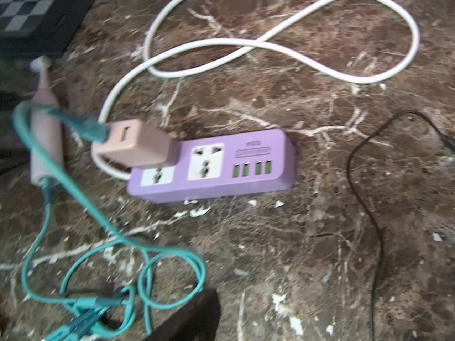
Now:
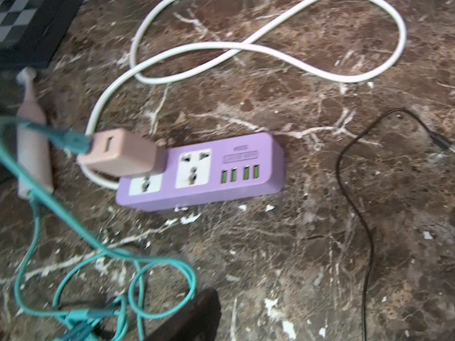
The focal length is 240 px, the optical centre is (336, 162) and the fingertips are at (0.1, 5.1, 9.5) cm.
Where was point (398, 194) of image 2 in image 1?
[408, 195]
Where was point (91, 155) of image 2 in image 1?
[107, 144]
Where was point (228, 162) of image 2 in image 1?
[241, 157]
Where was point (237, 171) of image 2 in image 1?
[249, 165]
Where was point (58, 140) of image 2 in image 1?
[76, 127]
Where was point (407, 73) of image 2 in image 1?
[419, 76]
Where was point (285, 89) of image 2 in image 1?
[297, 87]
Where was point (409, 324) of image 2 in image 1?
[417, 325]
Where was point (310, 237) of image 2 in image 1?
[320, 234]
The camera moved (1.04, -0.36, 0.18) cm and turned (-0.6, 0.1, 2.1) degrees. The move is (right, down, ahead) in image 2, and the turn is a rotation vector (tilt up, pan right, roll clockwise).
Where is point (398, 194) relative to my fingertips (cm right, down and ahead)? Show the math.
In image 1: (408, 195)
Lens distortion: small
Corrected for the turn = (408, 195) rotated by (0.6, -0.1, -2.1) degrees = (409, 190)
Shift in x = 409 - 398 = 11 px
Pixels from centre = 409 - 336 = 73 px
Depth = (focal length * move right - pixels from centre * move ahead) / shift = (240 * 1.04 - 73 * 0.18) / 11 = (249.6 - 13.14) / 11 = 236.46 / 11 = 21.5 cm
Right of the camera ≈ 5.6 cm
Down from the camera ≈ 2.6 cm
Offset = (right, down, depth) - fingertips = (5.6, 2.6, 21.5) - (0.1, 5.1, 9.5) = (5.5, -2.5, 12.0) cm
Between the fingers? no
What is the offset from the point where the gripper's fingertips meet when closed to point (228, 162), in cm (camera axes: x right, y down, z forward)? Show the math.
In image 1: (241, 157)
Lens distortion: small
Corrected for the turn = (241, 157) rotated by (0.6, -0.1, -2.1) degrees = (240, 158)
Shift in x = 240 - 228 = 12 px
Pixels from centre = 240 - 336 = -96 px
Depth = (focal length * move right - pixels from centre * move ahead) / shift = (240 * 1.04 - (-96) * 0.18) / 12 = (249.6 - (-17.28)) / 12 = 266.88 / 12 = 22.2 cm
Right of the camera = (x - centre x) * depth / focal length = (228 - 336) * 22.2 / 240 = -10.0 cm
Down from the camera = (y - centre y) * depth / focal length = (162 - 162) * 22.2 / 240 = 0.0 cm
Offset = (right, down, depth) - fingertips = (-10.0, 0.0, 22.2) - (0.1, 5.1, 9.5) = (-10.1, -5.1, 12.7) cm
Between the fingers? no
